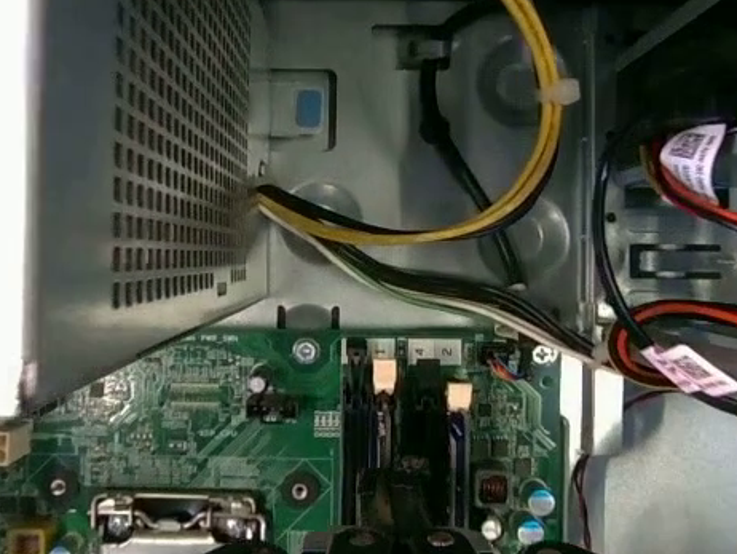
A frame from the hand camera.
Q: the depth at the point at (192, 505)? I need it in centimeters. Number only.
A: 19.5
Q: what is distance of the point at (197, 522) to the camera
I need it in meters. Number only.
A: 0.193
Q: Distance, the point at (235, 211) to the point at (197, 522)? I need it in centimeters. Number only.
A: 10.2
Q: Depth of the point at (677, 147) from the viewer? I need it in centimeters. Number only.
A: 14.2
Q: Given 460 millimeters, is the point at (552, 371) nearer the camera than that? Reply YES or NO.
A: YES.
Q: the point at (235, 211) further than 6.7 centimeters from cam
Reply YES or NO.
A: YES.
